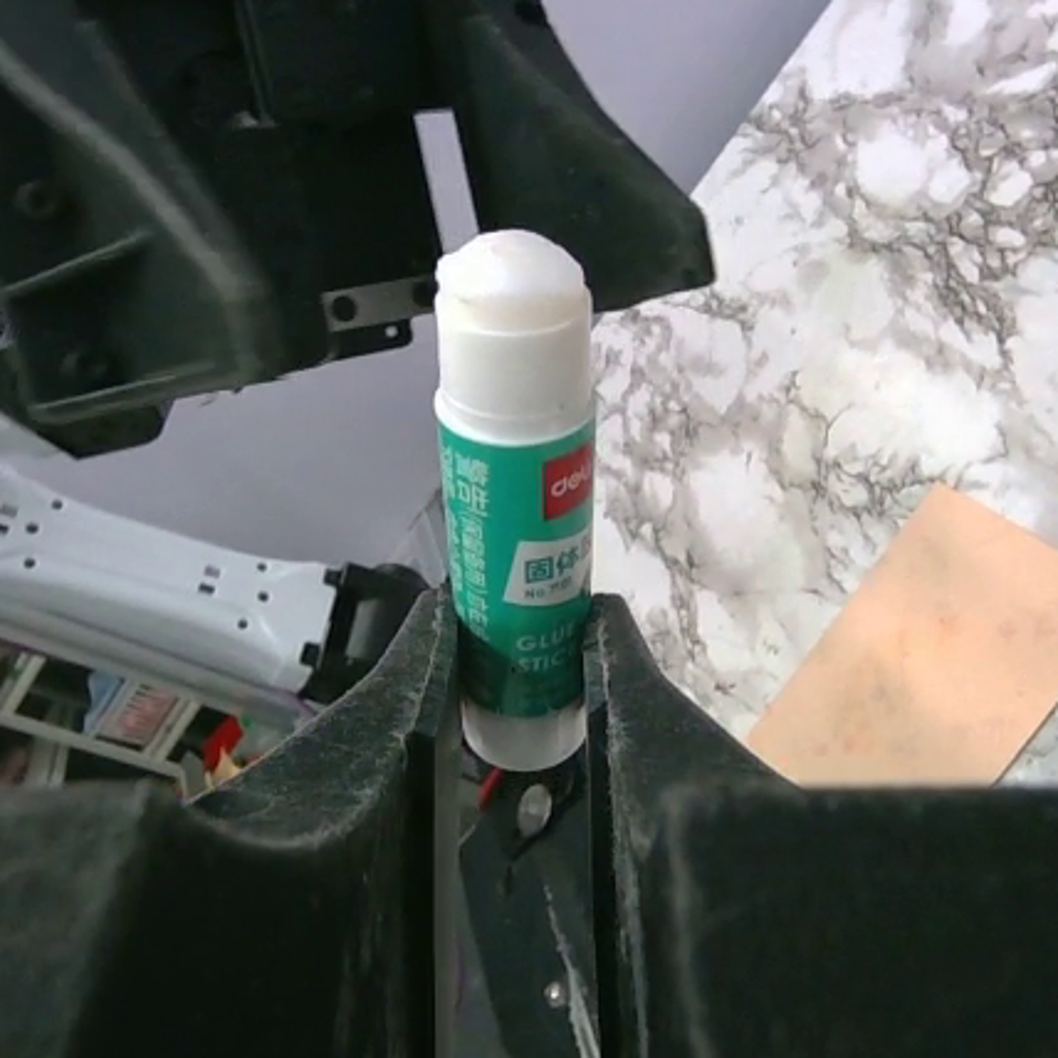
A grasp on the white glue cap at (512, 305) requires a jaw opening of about 16 mm.
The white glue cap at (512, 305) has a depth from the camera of 100 mm.
